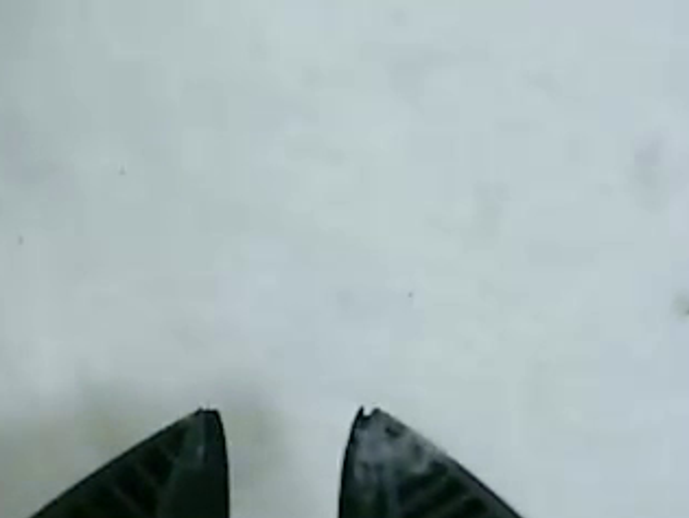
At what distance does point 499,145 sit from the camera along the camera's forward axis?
18.0cm

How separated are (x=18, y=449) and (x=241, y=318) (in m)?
0.04

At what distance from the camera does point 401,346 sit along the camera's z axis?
0.17 m

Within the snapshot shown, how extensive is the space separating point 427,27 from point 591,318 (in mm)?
61

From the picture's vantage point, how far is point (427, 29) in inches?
6.92

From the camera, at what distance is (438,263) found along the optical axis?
175 millimetres

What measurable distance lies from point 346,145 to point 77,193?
0.05 m

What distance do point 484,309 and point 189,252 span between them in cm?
5.4

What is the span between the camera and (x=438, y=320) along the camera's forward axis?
0.573ft

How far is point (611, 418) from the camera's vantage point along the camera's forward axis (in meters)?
0.18

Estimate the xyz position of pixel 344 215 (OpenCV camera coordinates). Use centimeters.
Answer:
(0.0, -0.7, 17.0)

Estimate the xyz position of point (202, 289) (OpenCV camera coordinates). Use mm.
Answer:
(-23, 5, 161)

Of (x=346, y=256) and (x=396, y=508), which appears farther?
(x=346, y=256)

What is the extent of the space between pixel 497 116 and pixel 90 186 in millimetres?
73

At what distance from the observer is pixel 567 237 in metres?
0.18

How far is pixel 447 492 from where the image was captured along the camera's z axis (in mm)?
114

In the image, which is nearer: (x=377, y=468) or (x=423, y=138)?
(x=377, y=468)

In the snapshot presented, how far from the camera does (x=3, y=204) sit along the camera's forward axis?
0.15 metres

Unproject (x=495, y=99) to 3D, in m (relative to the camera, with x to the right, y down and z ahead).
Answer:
(0.027, -0.028, 0.180)

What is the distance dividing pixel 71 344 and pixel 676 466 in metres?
0.12
